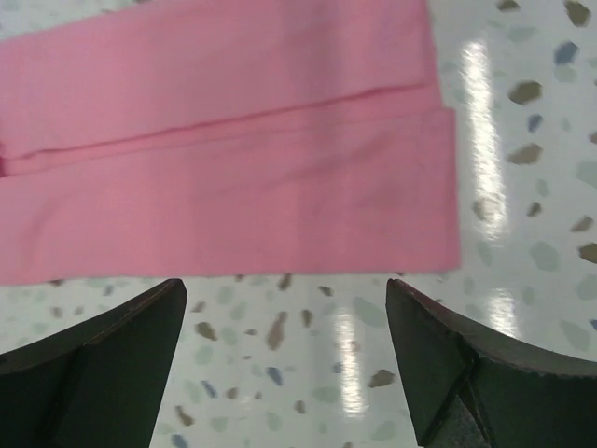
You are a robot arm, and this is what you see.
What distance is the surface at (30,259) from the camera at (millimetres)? ~339 millimeters.
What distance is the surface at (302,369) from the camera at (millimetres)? ~268 millimeters.
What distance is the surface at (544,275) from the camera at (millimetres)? ~228 millimeters.
